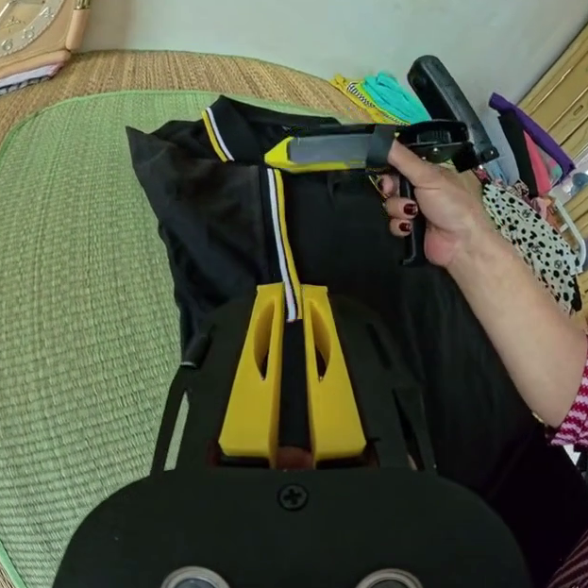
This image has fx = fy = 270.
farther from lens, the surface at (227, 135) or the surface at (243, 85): surface at (243, 85)
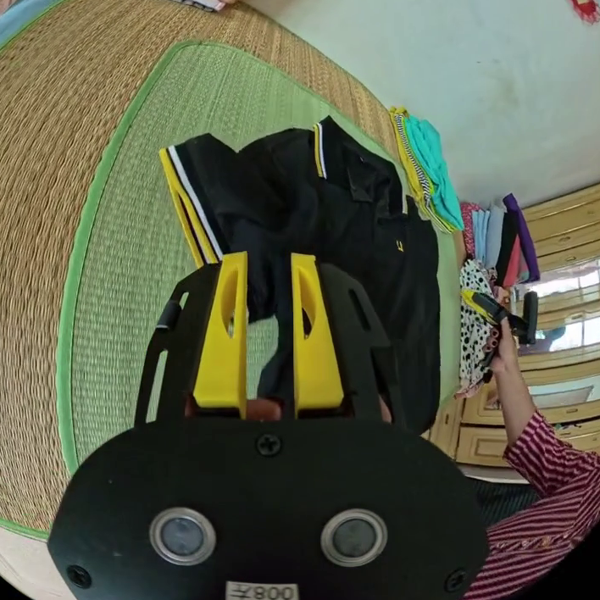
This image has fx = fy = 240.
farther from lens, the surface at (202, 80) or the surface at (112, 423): surface at (202, 80)
